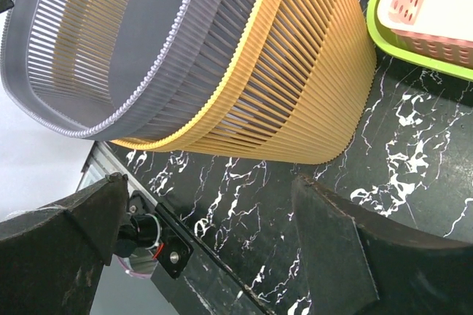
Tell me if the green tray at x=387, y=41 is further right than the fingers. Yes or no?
yes
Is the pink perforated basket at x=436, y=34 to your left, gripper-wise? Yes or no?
no
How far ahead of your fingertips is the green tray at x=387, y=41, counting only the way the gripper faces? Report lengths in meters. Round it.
0.21 meters
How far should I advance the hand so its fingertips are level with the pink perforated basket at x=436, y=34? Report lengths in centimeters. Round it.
16 centimeters
